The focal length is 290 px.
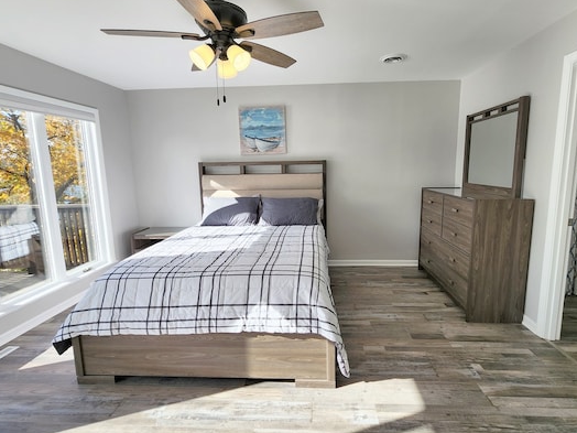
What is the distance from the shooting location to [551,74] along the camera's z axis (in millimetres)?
1989

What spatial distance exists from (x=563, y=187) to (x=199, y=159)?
375 cm

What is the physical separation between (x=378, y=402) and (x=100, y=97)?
13.3ft

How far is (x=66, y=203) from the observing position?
3.24m

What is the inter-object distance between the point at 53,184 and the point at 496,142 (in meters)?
4.32

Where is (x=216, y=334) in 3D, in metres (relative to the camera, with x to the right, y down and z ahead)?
(-0.43, 0.72, 1.85)

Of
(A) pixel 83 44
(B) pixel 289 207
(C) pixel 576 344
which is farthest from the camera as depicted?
(B) pixel 289 207

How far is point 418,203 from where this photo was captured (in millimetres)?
3654

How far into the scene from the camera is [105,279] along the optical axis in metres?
1.94

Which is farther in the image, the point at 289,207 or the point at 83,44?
the point at 289,207

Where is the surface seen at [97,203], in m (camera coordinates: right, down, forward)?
(-2.23, -0.17, 3.59)

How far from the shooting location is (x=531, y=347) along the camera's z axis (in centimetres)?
206

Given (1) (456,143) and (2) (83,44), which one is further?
(1) (456,143)

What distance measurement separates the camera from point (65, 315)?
299cm

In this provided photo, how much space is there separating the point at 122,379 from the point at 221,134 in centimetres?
281

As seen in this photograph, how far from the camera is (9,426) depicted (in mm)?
1702

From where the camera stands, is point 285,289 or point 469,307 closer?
point 285,289

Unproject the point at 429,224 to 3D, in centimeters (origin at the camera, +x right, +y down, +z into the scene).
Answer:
(169, 9, 332)

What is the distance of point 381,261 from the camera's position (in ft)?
12.6

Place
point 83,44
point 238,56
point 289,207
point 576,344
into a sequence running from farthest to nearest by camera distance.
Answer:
point 289,207
point 83,44
point 576,344
point 238,56

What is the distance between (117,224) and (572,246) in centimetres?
508

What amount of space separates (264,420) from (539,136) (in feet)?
9.05

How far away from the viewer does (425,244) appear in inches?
136
